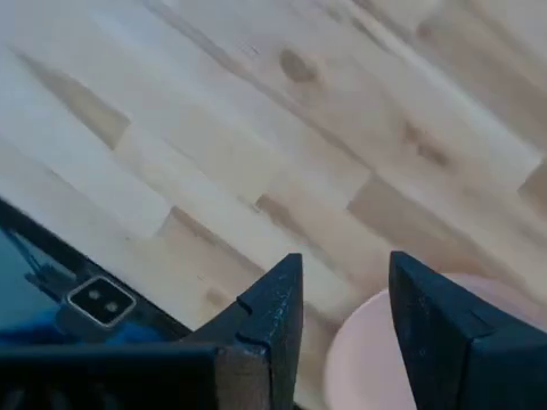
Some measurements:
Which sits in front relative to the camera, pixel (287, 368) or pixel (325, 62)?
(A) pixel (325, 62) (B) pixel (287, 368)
(B)
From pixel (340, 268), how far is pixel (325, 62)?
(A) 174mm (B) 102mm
(A)
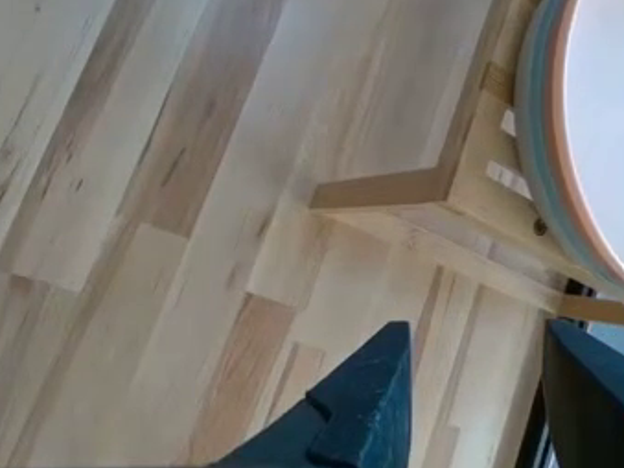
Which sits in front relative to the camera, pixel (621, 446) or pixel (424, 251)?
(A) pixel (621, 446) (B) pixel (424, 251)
(A)
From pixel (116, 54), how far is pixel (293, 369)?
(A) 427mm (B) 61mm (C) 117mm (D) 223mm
(D)
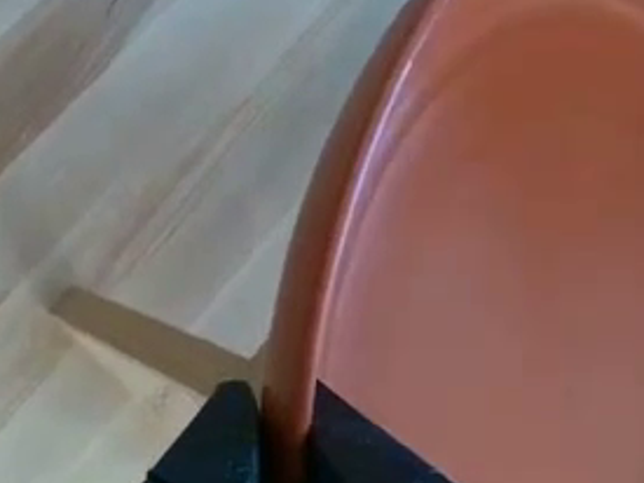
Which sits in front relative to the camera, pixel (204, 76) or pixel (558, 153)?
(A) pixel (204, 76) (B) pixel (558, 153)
(B)
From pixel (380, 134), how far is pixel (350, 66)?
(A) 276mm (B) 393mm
(B)
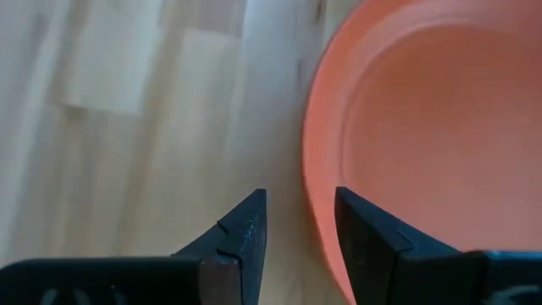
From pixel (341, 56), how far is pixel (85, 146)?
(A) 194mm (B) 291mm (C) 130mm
(C)
